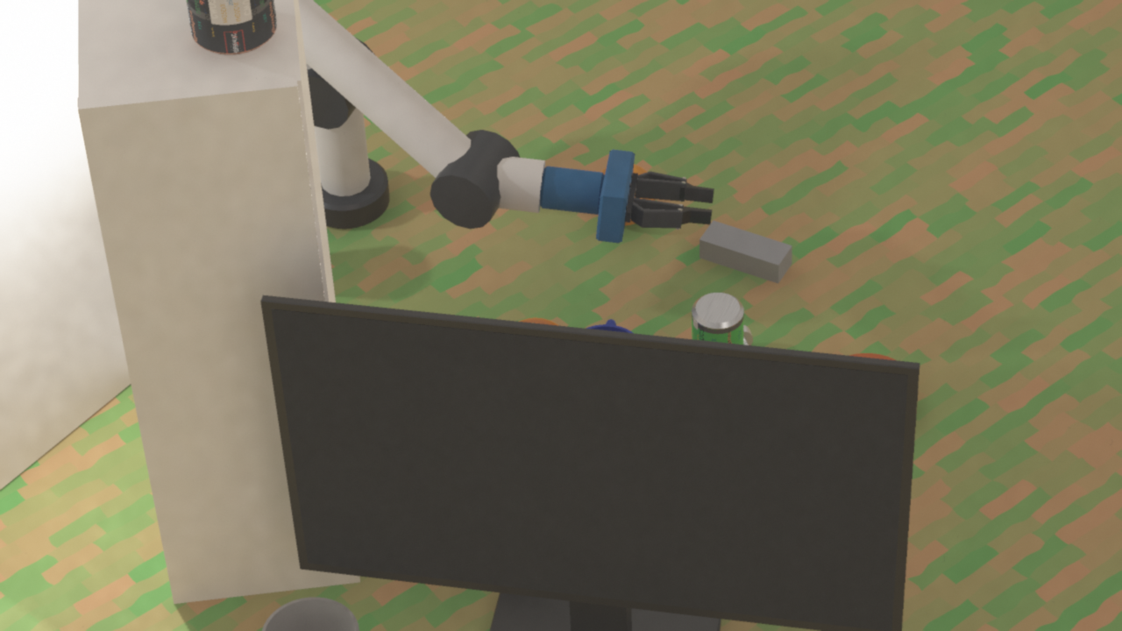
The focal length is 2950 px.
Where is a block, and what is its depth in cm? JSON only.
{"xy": [745, 251], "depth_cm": 321.0}
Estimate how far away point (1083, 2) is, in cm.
354.8
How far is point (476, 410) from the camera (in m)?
2.622
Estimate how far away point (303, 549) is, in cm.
280.2
